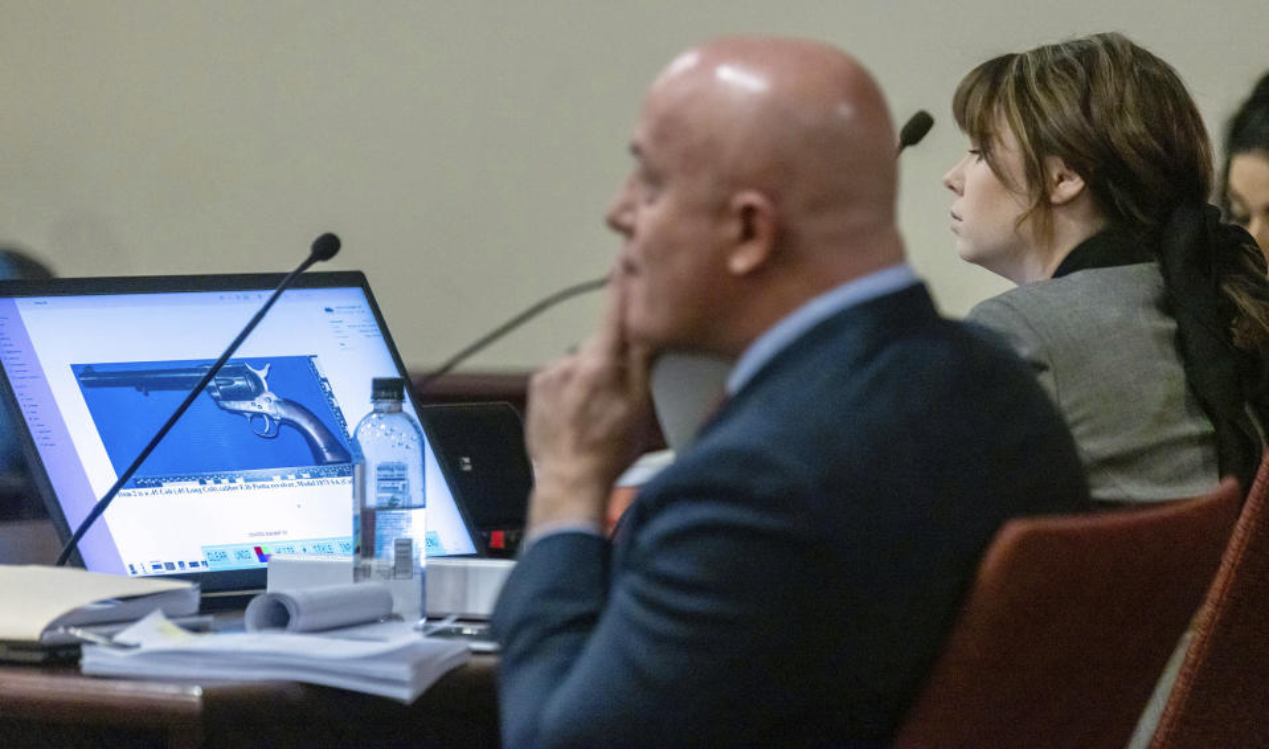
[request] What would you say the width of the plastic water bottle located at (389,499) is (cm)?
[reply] About 5.9cm.
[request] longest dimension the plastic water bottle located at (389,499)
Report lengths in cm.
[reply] About 19.4cm.
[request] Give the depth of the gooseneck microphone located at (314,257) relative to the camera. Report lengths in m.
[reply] About 2.060m.
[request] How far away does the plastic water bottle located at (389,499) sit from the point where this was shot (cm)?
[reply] About 196.4cm.
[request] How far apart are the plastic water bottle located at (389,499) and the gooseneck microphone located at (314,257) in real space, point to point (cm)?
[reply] About 23.8cm.
